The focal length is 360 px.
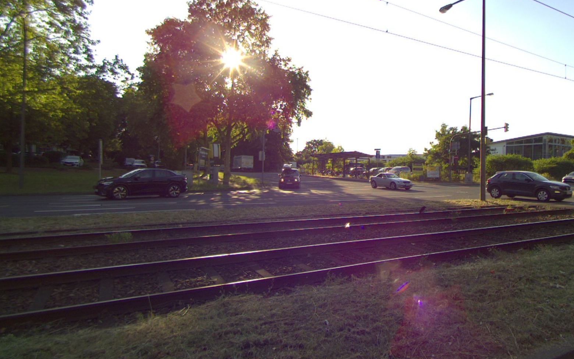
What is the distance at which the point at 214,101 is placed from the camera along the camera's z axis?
127 feet

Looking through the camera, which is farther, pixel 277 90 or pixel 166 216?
pixel 277 90

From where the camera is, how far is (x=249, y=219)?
10489 mm

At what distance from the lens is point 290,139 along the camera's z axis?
79.3 meters

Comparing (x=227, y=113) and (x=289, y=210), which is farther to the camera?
(x=227, y=113)

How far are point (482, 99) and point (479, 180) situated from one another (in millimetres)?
3778

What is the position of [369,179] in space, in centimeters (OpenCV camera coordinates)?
(715, 0, 3090)

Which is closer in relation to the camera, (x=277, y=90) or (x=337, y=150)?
(x=277, y=90)

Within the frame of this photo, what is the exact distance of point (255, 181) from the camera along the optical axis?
34.0m

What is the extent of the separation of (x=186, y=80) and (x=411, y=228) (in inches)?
1018

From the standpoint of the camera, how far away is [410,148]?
66.8m

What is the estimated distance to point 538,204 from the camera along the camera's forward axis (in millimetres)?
14957

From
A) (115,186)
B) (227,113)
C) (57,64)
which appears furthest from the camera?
(227,113)

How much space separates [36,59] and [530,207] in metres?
28.8

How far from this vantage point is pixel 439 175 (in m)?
44.0

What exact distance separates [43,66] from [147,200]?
47.1 feet

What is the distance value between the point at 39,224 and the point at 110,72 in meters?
23.0

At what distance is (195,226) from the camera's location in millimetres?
9302

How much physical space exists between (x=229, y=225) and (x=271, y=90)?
27761 mm

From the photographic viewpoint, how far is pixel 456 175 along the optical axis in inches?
1766

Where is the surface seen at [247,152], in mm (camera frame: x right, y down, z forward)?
(-8351, -5489, 77354)

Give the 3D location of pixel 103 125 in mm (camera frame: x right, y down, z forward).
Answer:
(-29361, -8349, 60357)

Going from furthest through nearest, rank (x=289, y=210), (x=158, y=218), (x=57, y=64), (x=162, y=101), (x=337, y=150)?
(x=337, y=150) → (x=162, y=101) → (x=57, y=64) → (x=289, y=210) → (x=158, y=218)
